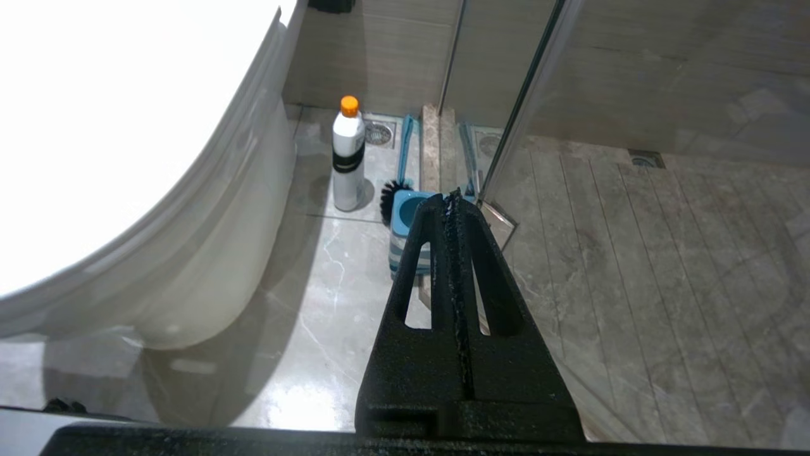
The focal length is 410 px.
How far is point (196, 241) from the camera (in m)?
0.478
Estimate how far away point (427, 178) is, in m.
0.945
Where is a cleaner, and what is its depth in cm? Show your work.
Location: (347, 156)
Opposite edges: (332, 153), (364, 154)
Apparent span = sqrt((364 - 332)^2 + (154 - 153)^2) = 32 px
Physical span ≈ 6.3 cm
Depth = focal length * physical span / apparent span = 410 * 6.3 / 32 = 80.7 cm
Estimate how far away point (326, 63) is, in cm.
97.4
